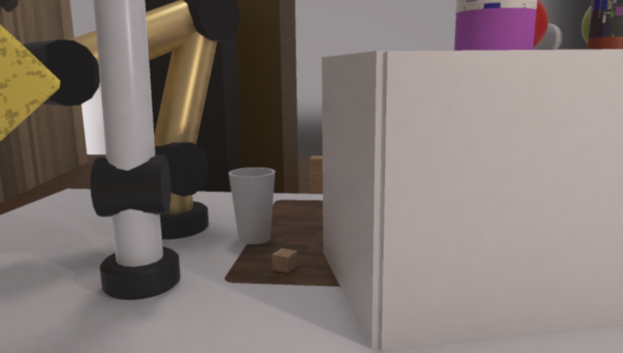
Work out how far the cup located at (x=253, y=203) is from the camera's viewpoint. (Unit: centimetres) Approximately 72.4 cm.
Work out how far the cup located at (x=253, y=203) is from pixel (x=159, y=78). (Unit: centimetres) About 184.2 cm, straight-line.
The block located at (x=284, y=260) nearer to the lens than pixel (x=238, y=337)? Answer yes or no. no
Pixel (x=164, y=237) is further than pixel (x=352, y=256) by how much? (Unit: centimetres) It's 23.9 cm farther away.
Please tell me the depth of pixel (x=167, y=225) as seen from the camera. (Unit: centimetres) About 76.3 cm.
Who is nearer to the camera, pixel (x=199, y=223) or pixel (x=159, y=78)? It's pixel (x=199, y=223).
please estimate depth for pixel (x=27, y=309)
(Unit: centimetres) It's about 55.0 cm away.
